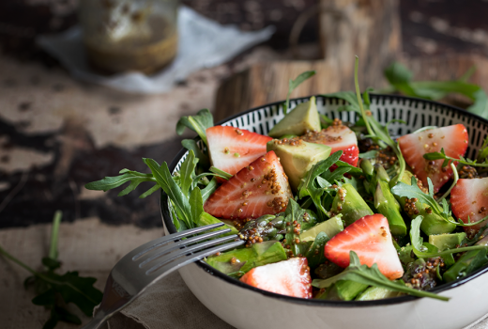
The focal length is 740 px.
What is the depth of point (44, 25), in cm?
68.9
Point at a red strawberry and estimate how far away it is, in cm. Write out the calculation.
Pixel: (252, 191)
Opposite edges: (206, 211), (285, 175)
Apparent size = sqrt((285 - 206)^2 + (211 - 175)^2) = 87 px
Physical size ≈ 3.5 cm
Depth = focal length * physical size / apparent size = 740 * 3.5 / 87 = 29.8 cm
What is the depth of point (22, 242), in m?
0.406
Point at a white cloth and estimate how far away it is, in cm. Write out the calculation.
Pixel: (186, 62)
Opposite edges: (47, 51), (270, 36)
Apparent size = sqrt((270 - 47)^2 + (51 - 36)^2) = 224 px
Physical size ≈ 19.6 cm
Depth = focal length * physical size / apparent size = 740 * 19.6 / 224 = 64.8 cm
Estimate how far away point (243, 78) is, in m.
0.475
